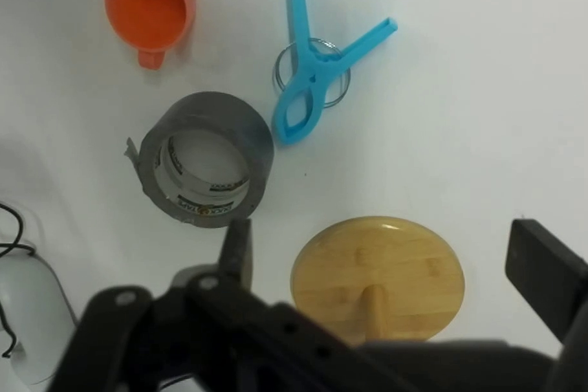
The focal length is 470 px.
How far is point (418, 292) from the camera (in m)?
0.45
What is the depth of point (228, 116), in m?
0.35
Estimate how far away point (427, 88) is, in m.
0.36
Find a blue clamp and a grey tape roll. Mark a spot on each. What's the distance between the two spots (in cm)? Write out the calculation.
Blue clamp: pixel (323, 66), depth ≈ 34.4 cm
Grey tape roll: pixel (198, 202), depth ≈ 39.6 cm
Difference in the image plane ≈ 14.2 cm
Depth difference = 39.6 - 34.4 = 5.2 cm
Straight-line distance = √(difference in the image plane² + depth difference²) = √(14.2² + 5.2²) = 15.1 cm
